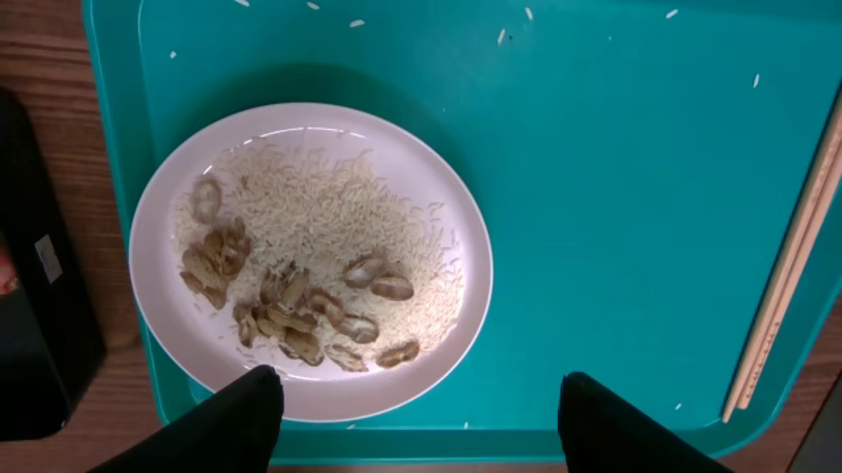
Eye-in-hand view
Would the fingertips go beyond being level with the white plate near (332,396) if the gripper moved 200 millimeters the way it points? (yes/no) yes
The teal tray near (629,158) needs to end up where the white plate near (332,396) is; how far left/right, up/down and forward/back should it go by the camera's axes? Report lengths in mm. left by 169 millimeters, then down by 142 millimeters, then forward by 29 millimeters
